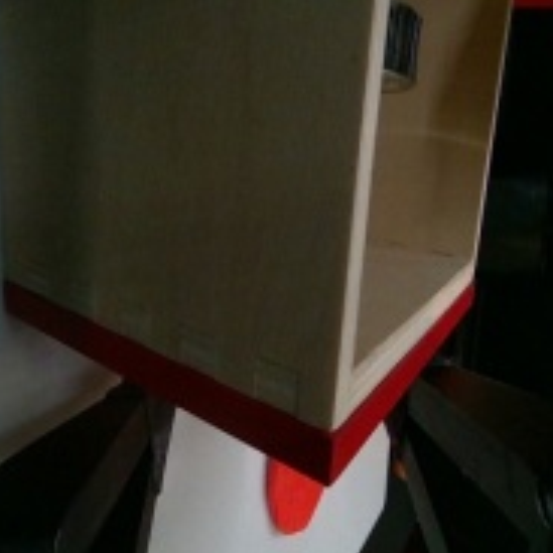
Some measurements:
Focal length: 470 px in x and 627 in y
1. How far off is point 330,376 from whoever took this picture? Tell me briefly.
Point 330,376 has a depth from the camera of 63 millimetres.
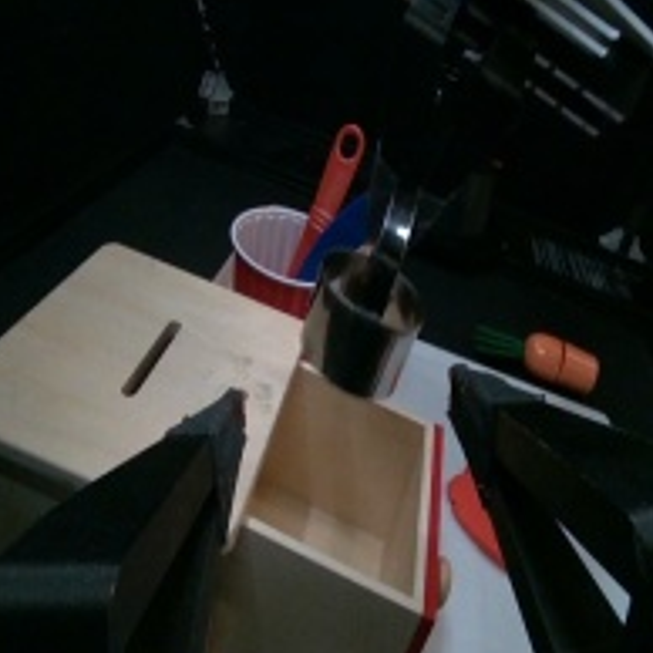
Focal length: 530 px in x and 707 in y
2. How far off is point 146,533 from whoever took this picture? Tell me briefly.
Point 146,533 has a depth from the camera of 82 millimetres.
